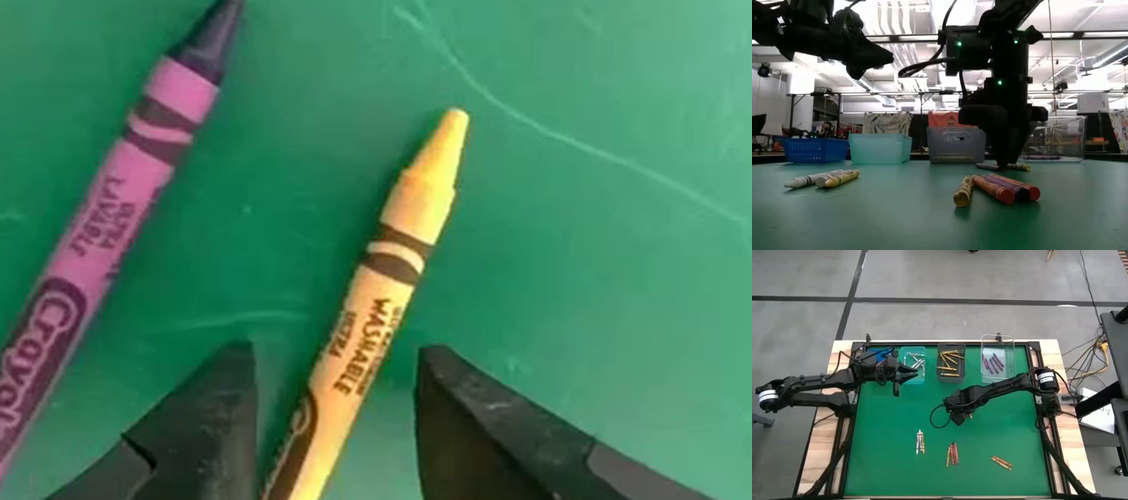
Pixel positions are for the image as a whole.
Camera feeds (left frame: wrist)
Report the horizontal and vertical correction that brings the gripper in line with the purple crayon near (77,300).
0.038 metres to the left, then 0.016 metres up.
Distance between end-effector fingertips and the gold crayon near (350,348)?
About 0.007 metres.
